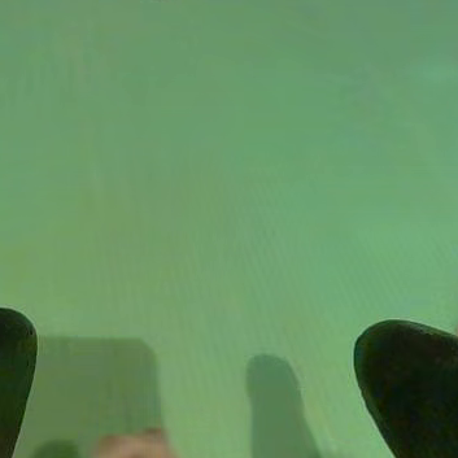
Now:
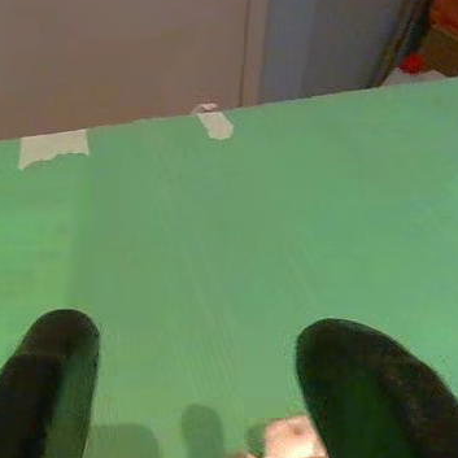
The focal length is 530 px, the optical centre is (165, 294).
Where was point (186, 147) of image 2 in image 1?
[112, 0]
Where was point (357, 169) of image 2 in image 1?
[312, 42]
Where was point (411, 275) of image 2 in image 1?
[355, 164]
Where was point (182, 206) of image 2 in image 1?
[94, 66]
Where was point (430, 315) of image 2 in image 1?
[369, 211]
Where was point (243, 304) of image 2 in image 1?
[146, 181]
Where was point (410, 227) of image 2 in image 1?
[363, 111]
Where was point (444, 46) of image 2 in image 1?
out of view
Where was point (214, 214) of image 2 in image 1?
[132, 78]
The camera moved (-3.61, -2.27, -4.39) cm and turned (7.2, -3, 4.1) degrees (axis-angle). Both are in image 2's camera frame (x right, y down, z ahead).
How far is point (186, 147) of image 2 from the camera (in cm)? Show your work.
In image 1: (112, 0)
Lens distortion: small
Corrected for the turn = (112, 0) rotated by (-7.2, 3, -4.1) degrees = (125, 86)
Parallax in x = 125 - 186 = -61 px
Pixels from centre = 125 - 165 = -40 px
Depth = (focal length * move right - pixels from centre * move ahead) / parallax = (530 * (-3.61) - (-40) * (-4.39)) / (-61) = (-1913.3 - 175.6) / (-61) = -2088.9 / (-61) = 34.2 cm
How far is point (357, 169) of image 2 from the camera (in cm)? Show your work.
In image 1: (312, 42)
Lens distortion: small
Corrected for the turn = (312, 42) rotated by (-7.2, 3, -4.1) degrees = (318, 106)
Parallax in y = 106 - 169 = -63 px
Pixels from centre = 106 - 294 = -188 px
Depth = (focal length * move down - pixels from centre * move ahead) / parallax = (530 * (-2.27) - (-188) * (-4.39)) / (-63) = (-1203.1 - 825.32) / (-63) = -2028.42 / (-63) = 32.2 cm
